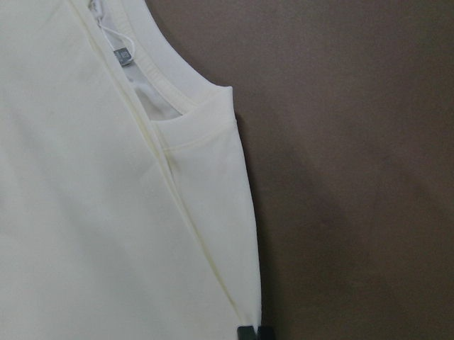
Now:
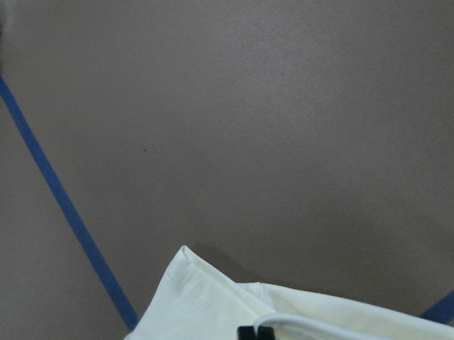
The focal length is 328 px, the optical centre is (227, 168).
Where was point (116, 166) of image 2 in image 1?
out of view
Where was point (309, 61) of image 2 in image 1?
out of view
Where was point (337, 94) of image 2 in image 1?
out of view
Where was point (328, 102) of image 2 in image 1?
out of view
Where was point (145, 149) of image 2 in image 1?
out of view
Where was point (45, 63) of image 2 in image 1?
out of view
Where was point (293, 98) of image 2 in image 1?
out of view
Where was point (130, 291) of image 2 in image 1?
out of view
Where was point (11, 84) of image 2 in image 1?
out of view
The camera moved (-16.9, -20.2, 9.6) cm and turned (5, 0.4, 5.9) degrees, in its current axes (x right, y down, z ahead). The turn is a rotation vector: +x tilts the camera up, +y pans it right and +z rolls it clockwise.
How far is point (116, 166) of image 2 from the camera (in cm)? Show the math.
In image 1: out of view, so can't triangulate
Depth by eye ≈ 24.1 cm
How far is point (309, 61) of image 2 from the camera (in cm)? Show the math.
In image 1: out of view, so can't triangulate
Depth by eye ≈ 21.5 cm
